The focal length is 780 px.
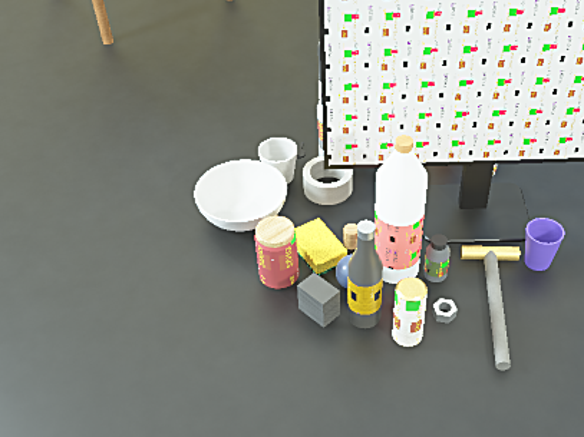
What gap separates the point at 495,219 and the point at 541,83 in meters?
0.313

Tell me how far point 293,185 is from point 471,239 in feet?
1.322

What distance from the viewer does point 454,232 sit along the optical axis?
1.559m

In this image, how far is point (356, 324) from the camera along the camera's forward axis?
4.625ft

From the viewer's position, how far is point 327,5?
4.207 feet

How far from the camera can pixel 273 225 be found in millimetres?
1432

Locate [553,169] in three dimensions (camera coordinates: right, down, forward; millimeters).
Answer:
(569, -106, 1694)

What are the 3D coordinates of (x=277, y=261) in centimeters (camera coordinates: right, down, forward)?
(-2.6, 7.9, 143.1)

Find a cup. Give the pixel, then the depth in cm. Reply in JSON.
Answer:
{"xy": [547, 234], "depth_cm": 148.5}

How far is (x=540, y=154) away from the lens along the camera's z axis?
1.489 meters

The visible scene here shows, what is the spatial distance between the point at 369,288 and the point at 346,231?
8.67 inches

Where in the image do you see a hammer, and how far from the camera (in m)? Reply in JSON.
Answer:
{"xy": [494, 294], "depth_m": 1.419}

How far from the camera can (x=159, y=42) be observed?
7.032ft

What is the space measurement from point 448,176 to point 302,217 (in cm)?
33.7

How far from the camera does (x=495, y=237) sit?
154.4 cm

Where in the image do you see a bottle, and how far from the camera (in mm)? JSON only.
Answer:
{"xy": [436, 258], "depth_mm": 1436}

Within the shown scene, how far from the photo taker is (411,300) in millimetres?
1284
